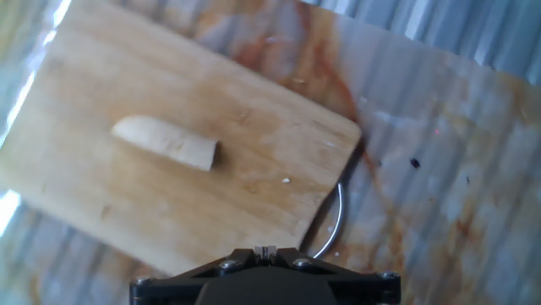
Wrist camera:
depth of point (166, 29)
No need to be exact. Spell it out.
forty centimetres
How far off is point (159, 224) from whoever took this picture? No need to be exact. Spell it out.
forty centimetres
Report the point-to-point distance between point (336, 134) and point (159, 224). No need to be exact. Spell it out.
twenty-one centimetres
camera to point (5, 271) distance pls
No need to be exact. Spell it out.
forty-two centimetres
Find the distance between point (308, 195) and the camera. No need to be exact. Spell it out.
forty centimetres
